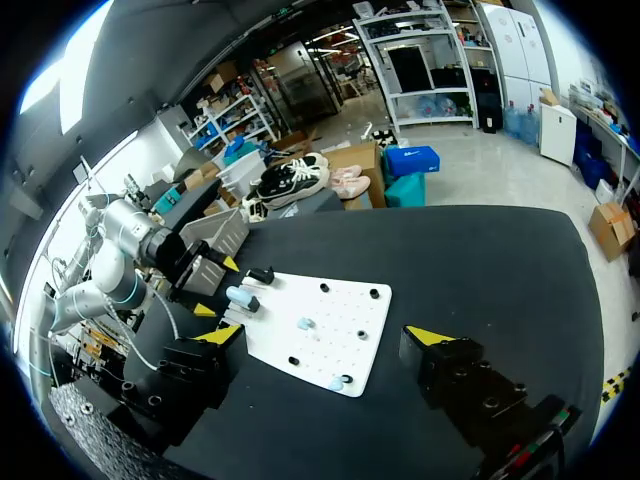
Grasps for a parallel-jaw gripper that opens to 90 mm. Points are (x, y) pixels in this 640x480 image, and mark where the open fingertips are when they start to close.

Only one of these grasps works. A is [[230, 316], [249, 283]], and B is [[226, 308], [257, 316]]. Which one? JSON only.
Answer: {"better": "A", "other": "slips"}

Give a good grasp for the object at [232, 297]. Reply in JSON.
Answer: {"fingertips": [[241, 312], [251, 290]]}

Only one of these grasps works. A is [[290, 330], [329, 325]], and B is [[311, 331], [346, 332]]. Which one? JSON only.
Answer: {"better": "A", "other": "finger_hits_object"}

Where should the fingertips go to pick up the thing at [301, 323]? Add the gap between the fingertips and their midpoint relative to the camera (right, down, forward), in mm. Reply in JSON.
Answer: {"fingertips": [[294, 327], [325, 329]], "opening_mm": 51, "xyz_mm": [-21, 108, 281]}

